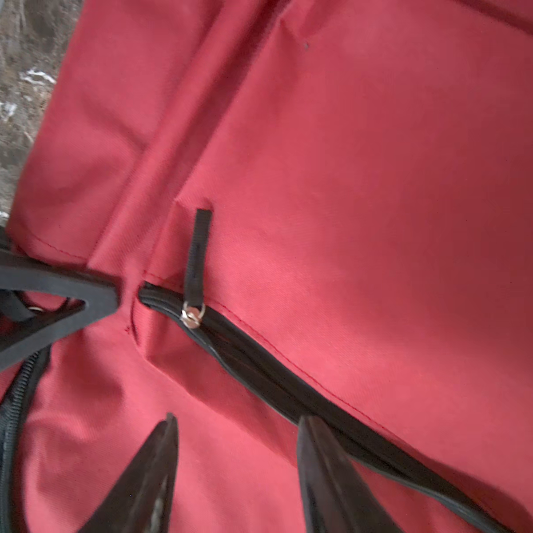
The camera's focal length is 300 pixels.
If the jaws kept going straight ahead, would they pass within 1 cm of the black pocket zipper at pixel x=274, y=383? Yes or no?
No.
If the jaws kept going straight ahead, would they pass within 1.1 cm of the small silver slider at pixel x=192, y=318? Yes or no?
No.
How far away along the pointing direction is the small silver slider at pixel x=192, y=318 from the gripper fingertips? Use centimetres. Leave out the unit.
5.3
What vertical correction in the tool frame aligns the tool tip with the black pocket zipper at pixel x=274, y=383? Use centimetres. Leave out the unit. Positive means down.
2.3
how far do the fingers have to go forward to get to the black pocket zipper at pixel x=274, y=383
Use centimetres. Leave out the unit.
4.3
